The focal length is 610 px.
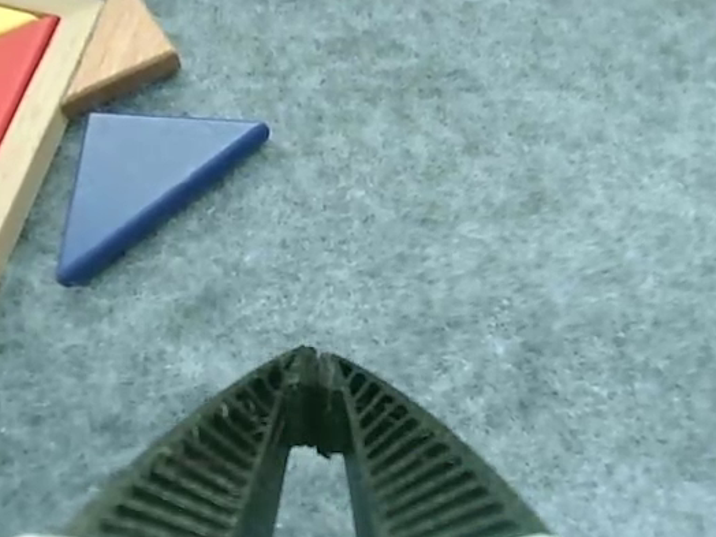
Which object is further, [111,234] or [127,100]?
[127,100]

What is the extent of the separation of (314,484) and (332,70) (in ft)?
0.376

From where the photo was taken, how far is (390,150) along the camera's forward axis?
173 millimetres

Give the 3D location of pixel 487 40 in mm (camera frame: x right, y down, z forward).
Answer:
(40, -70, 188)

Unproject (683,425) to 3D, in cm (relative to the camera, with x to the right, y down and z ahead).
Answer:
(8.0, 3.9, 15.4)

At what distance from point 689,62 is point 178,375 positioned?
0.175 m

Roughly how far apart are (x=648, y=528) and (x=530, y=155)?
0.099 m

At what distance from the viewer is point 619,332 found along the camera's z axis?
0.521 feet

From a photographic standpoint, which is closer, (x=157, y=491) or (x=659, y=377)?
(x=157, y=491)

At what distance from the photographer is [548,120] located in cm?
17.9

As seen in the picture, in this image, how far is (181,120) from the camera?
0.162 m

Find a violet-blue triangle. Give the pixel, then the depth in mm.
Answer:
(140, 182), 156 mm

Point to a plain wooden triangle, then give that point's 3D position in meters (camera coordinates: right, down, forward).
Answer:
(122, 51), at (-0.065, -0.060, 0.169)

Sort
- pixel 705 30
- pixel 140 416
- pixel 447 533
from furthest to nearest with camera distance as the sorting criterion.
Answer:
pixel 705 30, pixel 140 416, pixel 447 533

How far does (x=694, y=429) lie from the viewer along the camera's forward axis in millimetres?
153

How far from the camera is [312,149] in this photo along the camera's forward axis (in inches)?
6.78

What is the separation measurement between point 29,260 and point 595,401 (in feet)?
0.482

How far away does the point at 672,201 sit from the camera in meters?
0.172

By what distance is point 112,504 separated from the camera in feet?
0.273
